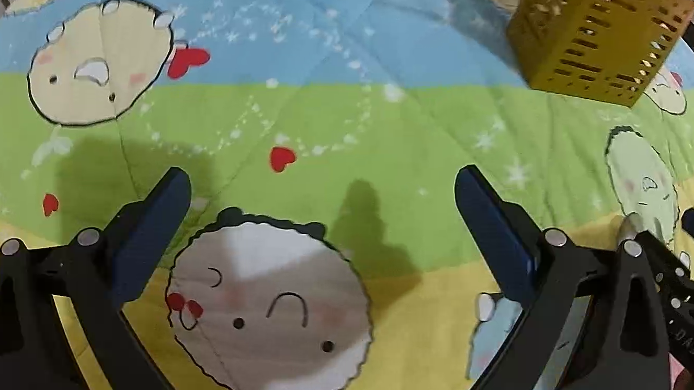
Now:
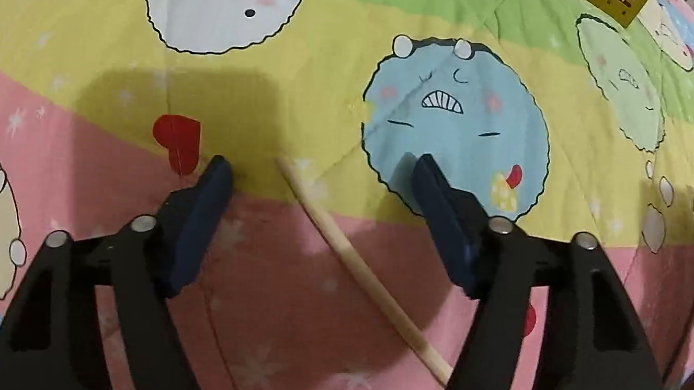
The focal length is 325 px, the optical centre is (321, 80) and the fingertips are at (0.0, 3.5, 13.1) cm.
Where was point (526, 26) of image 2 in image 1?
[573, 199]
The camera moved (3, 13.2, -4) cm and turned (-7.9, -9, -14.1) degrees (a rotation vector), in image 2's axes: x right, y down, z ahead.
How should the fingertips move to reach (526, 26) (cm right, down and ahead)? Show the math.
Match in image 1: (573, 199)
Lens distortion: too large to triangulate
Depth by eye: about 17.6 cm
Right of the camera: about 13.2 cm
Down from the camera: about -3.5 cm
Offset = (right, down, depth) - fingertips = (13.2, -3.5, 17.6) - (0.0, 3.5, 13.1) = (13.2, -7.0, 4.5) cm
Is that point where the fingertips would close? no
